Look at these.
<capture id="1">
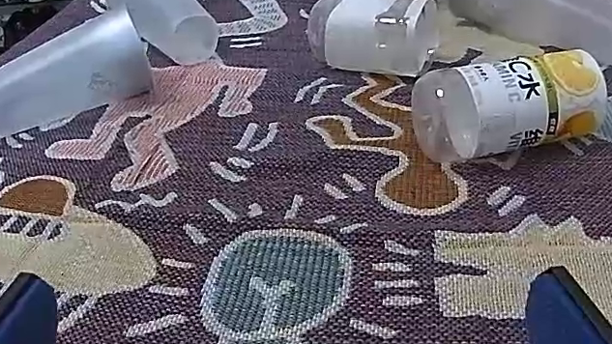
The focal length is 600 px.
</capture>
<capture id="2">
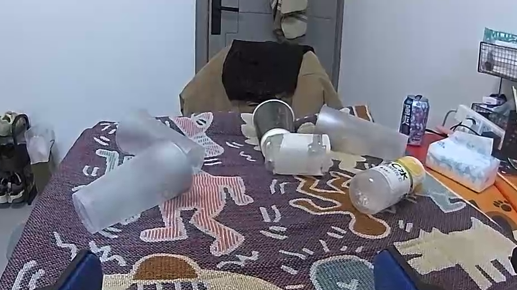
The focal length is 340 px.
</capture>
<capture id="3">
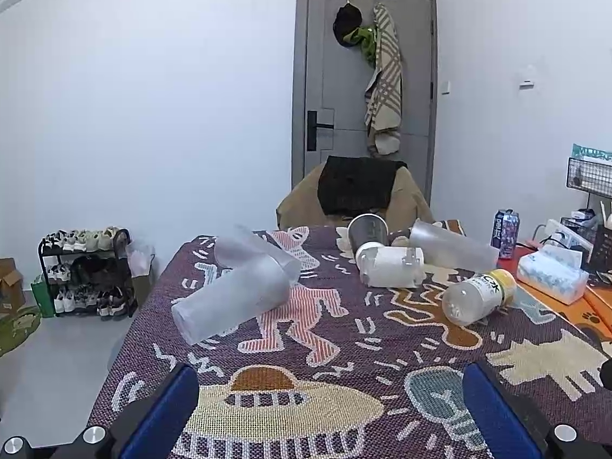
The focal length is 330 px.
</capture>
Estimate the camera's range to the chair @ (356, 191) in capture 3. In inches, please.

48.2 in

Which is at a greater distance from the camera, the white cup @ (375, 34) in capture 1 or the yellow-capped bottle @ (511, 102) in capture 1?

the white cup

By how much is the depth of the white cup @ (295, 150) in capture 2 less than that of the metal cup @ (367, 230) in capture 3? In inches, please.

4.5 in

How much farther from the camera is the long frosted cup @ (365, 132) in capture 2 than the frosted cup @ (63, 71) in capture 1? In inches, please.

6.6 in

